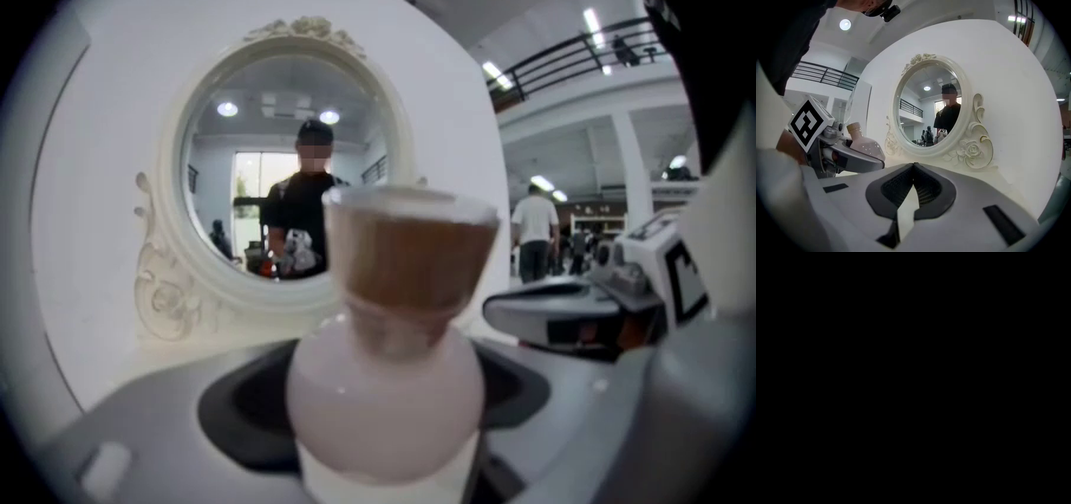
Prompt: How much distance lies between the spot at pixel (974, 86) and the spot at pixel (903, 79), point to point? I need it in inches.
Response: 19.0 in

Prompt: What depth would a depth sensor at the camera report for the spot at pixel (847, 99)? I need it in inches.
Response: 85.5 in

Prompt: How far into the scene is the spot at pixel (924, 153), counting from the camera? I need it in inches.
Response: 14.0 in

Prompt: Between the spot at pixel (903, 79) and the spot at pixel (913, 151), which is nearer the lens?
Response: the spot at pixel (913, 151)

